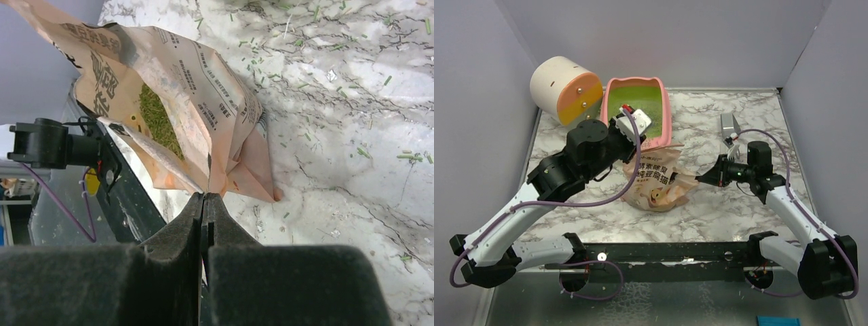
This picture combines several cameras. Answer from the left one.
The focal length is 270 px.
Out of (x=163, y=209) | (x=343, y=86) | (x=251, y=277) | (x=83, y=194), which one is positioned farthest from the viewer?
(x=83, y=194)

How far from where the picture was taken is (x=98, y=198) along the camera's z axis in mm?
560

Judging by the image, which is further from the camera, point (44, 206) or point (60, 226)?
point (44, 206)

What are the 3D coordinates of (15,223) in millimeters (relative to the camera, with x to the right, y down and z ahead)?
(-1808, 529, 2348)

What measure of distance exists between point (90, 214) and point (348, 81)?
0.553 meters

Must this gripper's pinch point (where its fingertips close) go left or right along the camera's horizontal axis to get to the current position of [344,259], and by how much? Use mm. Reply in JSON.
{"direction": "right", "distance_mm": 23}

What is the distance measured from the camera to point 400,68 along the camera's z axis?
0.206m

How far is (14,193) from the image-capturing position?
2.184 m

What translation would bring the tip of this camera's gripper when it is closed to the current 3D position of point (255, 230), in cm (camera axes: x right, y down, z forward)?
(4.7, 5.3, 13.8)

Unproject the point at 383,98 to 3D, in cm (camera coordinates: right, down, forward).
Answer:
(13.3, -5.3, 21.3)

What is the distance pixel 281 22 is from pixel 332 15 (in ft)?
0.180

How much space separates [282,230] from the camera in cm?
26.6

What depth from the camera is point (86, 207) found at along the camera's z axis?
599mm

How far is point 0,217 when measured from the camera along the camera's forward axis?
2.265 metres

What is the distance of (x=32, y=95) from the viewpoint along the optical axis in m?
0.692

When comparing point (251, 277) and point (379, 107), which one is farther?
point (379, 107)

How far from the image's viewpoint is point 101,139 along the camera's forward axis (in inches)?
21.81

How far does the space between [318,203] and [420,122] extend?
3.96 inches

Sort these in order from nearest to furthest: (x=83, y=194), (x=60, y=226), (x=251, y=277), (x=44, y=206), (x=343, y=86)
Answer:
(x=251, y=277), (x=343, y=86), (x=83, y=194), (x=60, y=226), (x=44, y=206)

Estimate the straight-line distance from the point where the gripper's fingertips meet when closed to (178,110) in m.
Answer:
0.060

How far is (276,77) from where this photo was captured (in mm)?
283

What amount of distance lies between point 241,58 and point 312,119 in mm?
123

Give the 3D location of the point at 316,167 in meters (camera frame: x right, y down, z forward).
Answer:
(0.091, 0.003, 0.247)

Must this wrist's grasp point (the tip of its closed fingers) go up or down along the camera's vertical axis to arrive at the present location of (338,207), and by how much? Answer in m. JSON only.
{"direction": "down", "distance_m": 0.020}

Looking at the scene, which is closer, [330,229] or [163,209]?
[330,229]

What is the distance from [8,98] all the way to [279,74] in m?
0.712

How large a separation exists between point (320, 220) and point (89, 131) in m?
0.534
